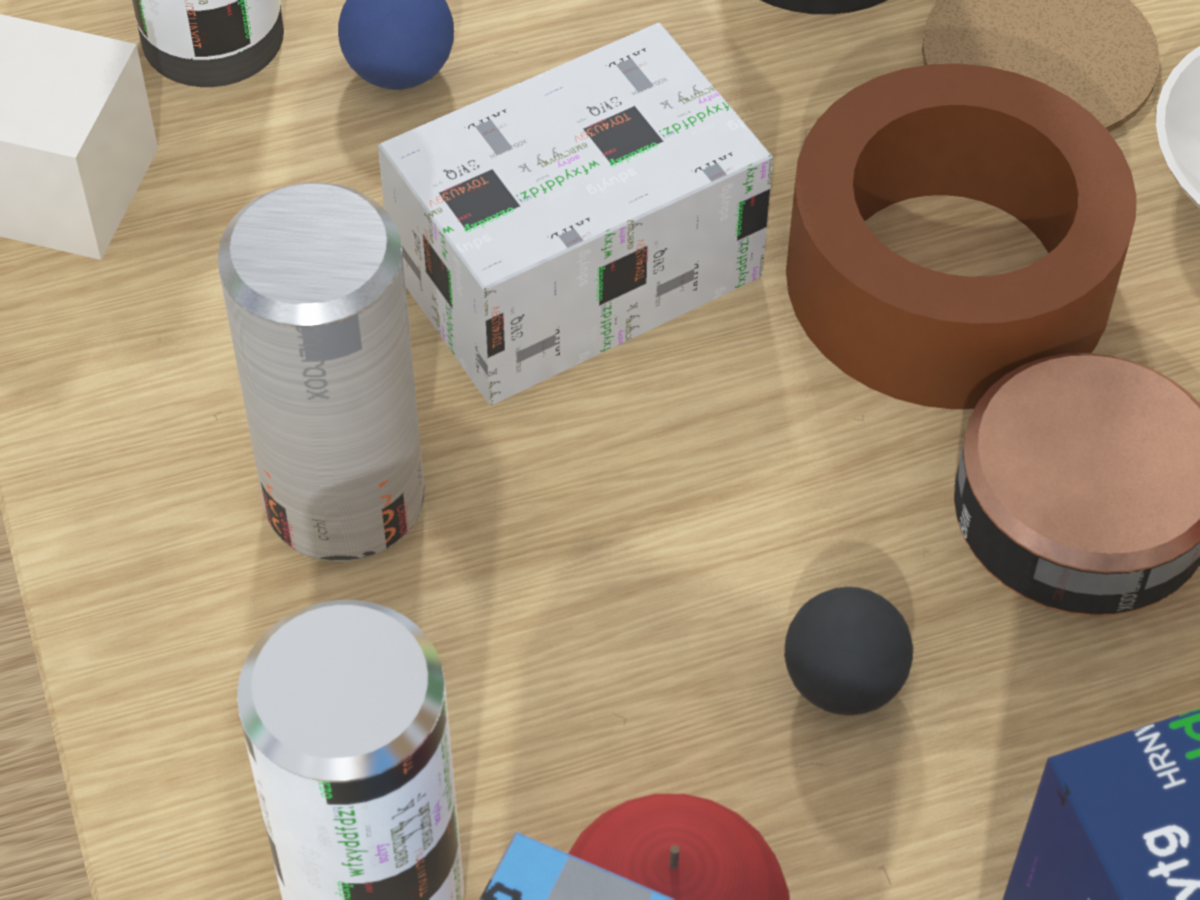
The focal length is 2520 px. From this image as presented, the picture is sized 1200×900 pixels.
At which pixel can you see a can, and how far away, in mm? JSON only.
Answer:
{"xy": [353, 755], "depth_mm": 632}

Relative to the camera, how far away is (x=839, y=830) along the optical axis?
0.769 metres

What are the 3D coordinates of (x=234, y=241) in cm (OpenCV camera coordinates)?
(-10.5, -6.0, 72.7)

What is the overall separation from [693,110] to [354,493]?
7.02 inches

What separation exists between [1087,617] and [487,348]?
0.214 m

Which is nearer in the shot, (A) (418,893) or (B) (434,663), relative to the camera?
(B) (434,663)

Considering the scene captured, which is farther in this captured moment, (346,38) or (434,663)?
(346,38)

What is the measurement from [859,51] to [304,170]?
0.214m

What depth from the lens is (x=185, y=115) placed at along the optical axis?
0.934 m

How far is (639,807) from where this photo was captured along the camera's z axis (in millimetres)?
711

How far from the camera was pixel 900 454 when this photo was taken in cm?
84.8

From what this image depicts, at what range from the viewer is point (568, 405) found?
0.859 metres

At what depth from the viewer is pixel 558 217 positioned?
822 mm

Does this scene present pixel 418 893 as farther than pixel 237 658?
No

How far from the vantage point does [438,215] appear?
82.3 centimetres

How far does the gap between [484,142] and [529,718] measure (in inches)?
7.63

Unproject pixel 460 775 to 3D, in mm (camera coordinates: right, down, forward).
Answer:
(-43, 100, 779)

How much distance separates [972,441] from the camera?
0.811 metres
